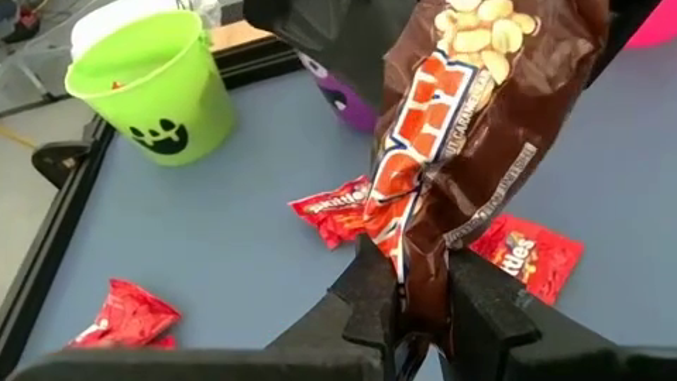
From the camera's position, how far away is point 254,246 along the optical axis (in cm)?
41.1

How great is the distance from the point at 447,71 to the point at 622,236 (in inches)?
11.76

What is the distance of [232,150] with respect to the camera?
0.51m

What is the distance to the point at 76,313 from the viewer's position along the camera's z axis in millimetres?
420

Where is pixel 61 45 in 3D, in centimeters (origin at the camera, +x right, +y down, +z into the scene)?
(-179.2, -93.9, 305.6)

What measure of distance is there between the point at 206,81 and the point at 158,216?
0.15 metres

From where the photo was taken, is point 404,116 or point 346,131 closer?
point 404,116

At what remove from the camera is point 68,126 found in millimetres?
2459

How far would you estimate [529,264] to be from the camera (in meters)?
0.32

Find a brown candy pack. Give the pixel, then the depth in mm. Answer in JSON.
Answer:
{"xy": [471, 122], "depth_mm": 84}

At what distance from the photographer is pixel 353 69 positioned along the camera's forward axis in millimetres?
114

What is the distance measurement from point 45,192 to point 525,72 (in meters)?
2.43

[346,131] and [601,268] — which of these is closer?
[601,268]

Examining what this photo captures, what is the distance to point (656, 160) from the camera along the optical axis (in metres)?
0.34

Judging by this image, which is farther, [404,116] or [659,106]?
[659,106]

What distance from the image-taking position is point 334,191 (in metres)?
0.41

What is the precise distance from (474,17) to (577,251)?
0.917ft

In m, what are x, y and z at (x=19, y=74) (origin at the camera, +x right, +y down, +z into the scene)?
(-2.067, -0.757, 3.078)
